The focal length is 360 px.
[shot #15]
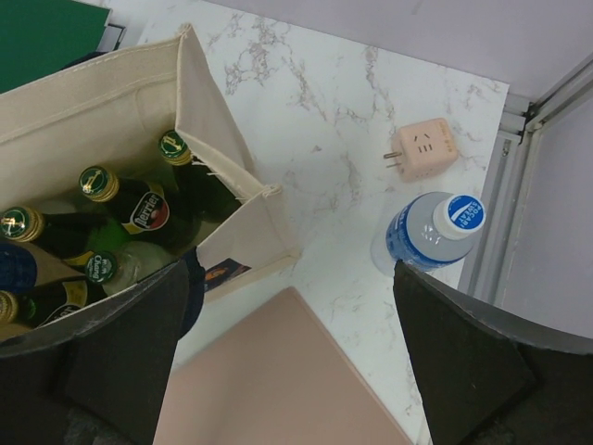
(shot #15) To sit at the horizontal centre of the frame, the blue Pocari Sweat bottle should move left.
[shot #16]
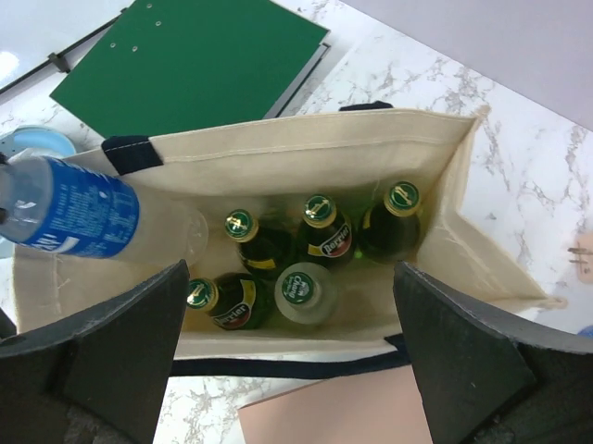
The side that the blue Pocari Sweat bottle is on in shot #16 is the left.
